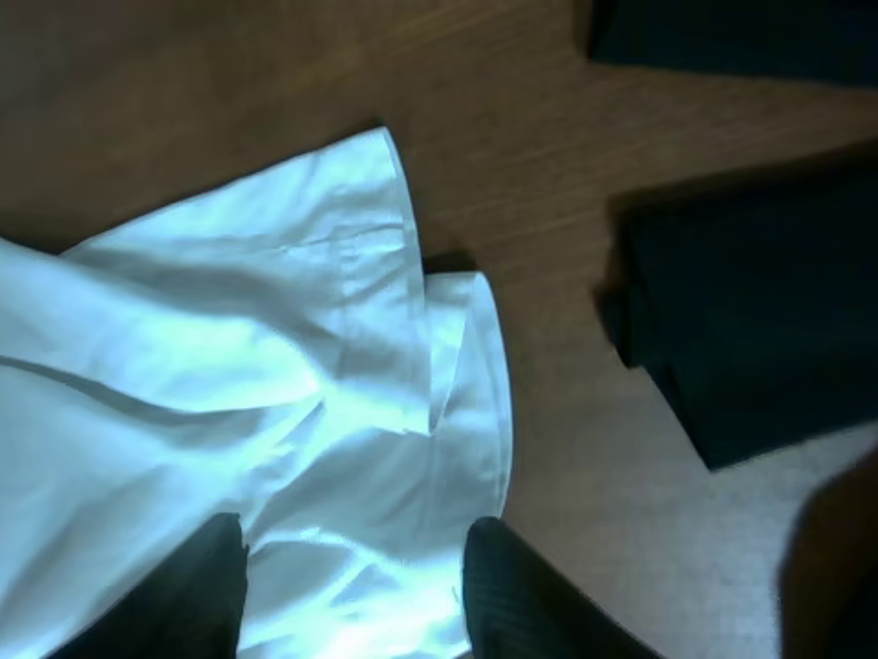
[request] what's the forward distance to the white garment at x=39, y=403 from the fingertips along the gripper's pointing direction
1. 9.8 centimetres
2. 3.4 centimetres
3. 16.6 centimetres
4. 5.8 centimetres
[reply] 3
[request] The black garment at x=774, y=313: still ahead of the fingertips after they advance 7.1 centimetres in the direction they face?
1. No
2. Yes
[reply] 2
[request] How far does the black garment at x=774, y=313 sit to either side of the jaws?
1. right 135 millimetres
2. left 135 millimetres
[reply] 1
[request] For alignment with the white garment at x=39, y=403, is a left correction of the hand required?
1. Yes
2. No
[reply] 1
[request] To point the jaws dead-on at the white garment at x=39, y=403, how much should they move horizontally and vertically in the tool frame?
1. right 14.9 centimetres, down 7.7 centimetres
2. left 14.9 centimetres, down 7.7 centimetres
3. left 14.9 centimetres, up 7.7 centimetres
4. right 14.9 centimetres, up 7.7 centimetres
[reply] 2
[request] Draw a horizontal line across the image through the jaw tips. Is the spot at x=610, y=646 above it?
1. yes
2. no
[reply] 2
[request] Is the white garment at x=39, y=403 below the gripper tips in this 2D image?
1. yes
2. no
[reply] 2
